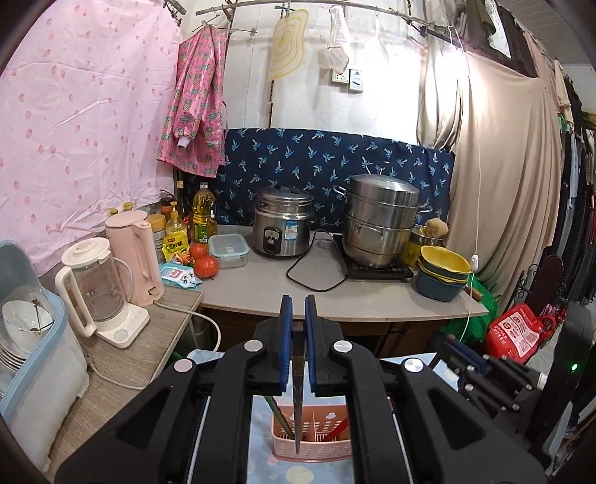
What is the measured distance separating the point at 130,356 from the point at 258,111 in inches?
45.78

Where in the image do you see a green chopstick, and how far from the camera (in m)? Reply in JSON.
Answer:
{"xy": [278, 417], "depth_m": 0.255}

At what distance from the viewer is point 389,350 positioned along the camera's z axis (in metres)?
0.899

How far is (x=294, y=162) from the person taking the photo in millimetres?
1040

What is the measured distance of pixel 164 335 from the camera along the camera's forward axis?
0.452m

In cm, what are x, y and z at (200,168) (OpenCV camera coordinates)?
(-45.9, -34.6, 97.6)

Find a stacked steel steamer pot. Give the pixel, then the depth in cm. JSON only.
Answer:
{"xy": [381, 219], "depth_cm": 74.6}

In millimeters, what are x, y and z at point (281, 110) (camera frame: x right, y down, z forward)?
(-88, -672, 1040)

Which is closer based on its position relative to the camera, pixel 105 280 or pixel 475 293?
pixel 105 280

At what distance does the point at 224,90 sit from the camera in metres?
0.983

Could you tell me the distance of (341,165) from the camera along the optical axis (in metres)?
1.037

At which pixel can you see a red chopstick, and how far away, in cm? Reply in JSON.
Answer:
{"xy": [336, 432], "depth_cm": 27.1}

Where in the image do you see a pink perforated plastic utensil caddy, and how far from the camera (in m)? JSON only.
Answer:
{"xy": [312, 436], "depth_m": 0.290}

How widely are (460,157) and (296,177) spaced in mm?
815

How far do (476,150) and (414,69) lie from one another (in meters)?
0.588

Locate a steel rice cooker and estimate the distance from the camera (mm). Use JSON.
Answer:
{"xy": [283, 226], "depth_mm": 857}

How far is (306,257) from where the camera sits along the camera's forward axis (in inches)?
38.04

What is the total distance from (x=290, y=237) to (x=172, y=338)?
0.566m

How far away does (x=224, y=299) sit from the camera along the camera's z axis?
66.2 cm

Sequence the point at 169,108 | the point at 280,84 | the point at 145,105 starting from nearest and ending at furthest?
the point at 145,105, the point at 169,108, the point at 280,84

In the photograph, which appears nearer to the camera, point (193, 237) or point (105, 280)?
point (105, 280)

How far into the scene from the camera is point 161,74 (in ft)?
2.178

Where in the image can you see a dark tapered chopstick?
(298,402)
